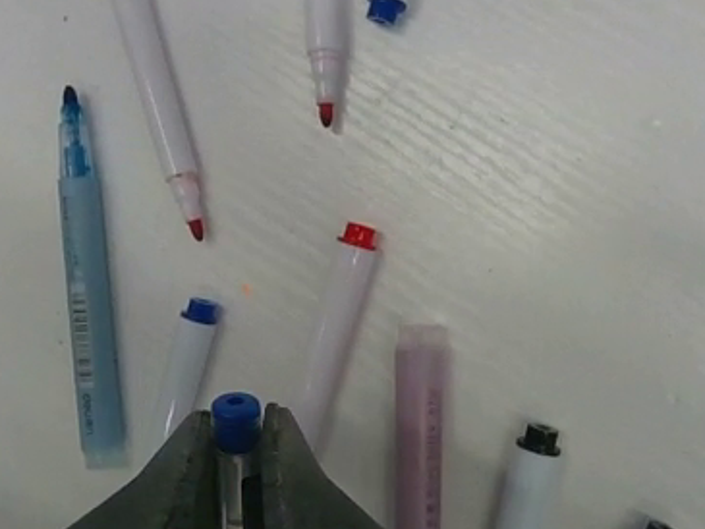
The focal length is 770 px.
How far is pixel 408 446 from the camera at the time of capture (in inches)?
7.10

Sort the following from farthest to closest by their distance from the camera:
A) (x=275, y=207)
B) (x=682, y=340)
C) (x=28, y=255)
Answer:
(x=28, y=255), (x=275, y=207), (x=682, y=340)

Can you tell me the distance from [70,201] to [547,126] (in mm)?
122

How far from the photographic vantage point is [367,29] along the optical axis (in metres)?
0.187

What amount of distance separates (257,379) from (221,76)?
0.258ft

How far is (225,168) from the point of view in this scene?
198 millimetres

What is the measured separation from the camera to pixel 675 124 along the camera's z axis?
0.556 ft

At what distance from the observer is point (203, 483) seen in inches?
4.32

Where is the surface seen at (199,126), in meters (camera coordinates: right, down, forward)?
(-0.040, -0.036, 0.200)

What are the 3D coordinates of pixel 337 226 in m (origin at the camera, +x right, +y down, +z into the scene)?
(-0.004, -0.009, 0.190)

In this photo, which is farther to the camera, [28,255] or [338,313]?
[28,255]

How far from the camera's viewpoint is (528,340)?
0.177 meters

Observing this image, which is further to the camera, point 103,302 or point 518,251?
point 103,302

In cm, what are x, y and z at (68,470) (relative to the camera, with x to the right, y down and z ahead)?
(-8.3, 6.0, 21.2)

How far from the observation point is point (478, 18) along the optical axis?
0.180 meters

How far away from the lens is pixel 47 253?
213 mm

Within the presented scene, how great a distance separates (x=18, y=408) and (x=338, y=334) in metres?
0.104

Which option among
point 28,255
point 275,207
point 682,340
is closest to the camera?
point 682,340

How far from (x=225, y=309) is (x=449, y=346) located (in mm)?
59

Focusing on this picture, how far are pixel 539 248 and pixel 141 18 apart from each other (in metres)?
0.117

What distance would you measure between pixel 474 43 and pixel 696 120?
0.163ft

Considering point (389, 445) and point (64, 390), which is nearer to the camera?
point (389, 445)

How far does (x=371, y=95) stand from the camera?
18.7 centimetres
